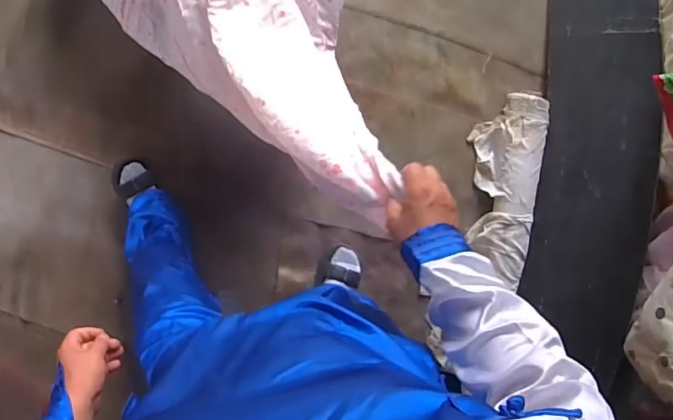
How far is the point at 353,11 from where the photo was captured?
138.5 cm

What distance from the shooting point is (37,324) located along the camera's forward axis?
1.351 m

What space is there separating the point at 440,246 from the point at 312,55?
0.556m

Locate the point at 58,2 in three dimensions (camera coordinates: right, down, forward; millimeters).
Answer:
(-737, -598, 1189)

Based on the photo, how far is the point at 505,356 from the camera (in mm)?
497

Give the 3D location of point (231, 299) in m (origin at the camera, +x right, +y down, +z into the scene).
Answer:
(-0.303, 0.262, 1.457)

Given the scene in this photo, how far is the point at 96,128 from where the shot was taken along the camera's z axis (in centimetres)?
128.2

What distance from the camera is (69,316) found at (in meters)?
1.375

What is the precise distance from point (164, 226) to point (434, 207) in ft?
2.641

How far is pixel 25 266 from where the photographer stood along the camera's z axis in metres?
1.309

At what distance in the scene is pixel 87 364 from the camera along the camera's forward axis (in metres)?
0.581

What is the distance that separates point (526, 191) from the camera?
138.2 cm

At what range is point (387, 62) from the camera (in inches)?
52.84

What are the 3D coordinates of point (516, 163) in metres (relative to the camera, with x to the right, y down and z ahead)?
(0.514, -0.126, 1.368)

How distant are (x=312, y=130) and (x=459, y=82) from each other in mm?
774
